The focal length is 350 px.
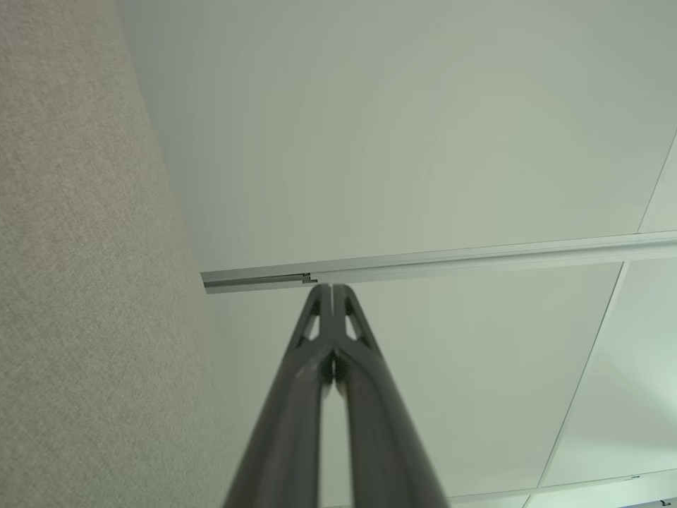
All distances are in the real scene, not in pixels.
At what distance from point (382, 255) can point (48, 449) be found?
0.50m

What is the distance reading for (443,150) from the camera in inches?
20.50

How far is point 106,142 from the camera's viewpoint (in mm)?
251

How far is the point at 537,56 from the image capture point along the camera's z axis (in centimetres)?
45.3

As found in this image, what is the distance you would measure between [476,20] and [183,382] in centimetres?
54.3

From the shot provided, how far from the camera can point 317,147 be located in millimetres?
523

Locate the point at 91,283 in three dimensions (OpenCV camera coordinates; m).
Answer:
(-0.158, 0.019, 0.219)

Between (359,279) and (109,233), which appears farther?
(359,279)

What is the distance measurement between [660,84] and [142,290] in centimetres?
70.3

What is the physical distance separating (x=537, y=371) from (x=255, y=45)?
0.82 meters

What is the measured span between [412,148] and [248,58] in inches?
10.46

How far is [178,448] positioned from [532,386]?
0.76m

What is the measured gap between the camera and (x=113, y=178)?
254 millimetres

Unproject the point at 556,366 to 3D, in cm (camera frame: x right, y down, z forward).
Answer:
(47.4, 24.5, 75.5)

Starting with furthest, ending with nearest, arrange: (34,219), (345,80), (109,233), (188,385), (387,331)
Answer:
1. (387,331)
2. (345,80)
3. (188,385)
4. (109,233)
5. (34,219)

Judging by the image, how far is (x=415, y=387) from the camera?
0.78m

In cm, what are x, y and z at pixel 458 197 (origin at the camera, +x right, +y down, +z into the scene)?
(19.2, -9.1, 55.8)

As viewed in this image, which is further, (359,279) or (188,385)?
(359,279)

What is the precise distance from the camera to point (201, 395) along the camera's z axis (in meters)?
0.38

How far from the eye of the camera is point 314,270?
625mm

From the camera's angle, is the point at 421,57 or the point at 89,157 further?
the point at 421,57

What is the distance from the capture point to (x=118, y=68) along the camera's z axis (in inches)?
10.98

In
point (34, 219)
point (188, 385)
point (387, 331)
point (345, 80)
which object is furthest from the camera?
point (387, 331)
